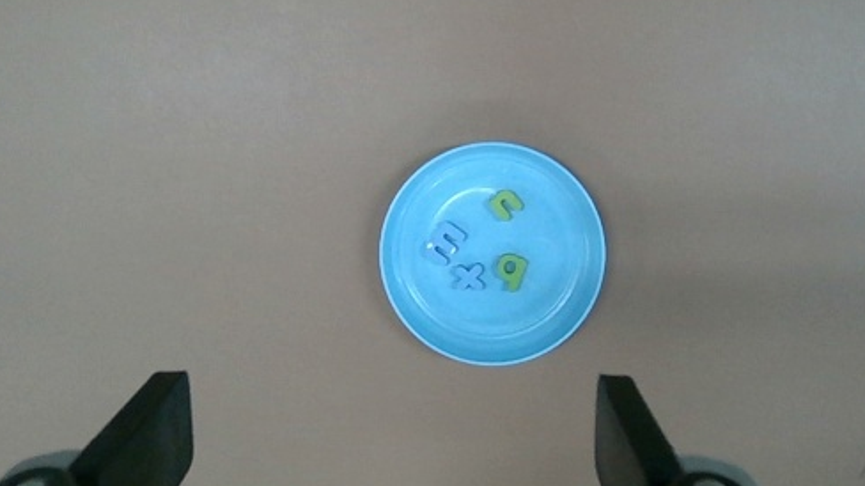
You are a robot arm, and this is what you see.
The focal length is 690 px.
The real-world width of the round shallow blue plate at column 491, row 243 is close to 20.0 cm.
